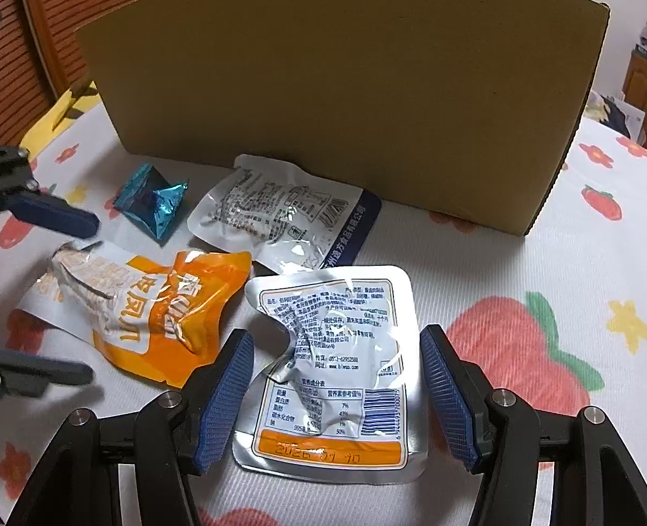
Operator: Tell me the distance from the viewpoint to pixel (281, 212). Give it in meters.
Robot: about 0.149 meters
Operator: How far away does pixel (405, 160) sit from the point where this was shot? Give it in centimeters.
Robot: about 14.3 centimeters
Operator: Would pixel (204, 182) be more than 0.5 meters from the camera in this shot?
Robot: no
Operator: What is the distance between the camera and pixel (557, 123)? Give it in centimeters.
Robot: about 9.5 centimeters
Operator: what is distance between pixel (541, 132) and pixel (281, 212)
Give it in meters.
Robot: about 0.119 meters
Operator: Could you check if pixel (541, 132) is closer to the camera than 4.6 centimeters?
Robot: no
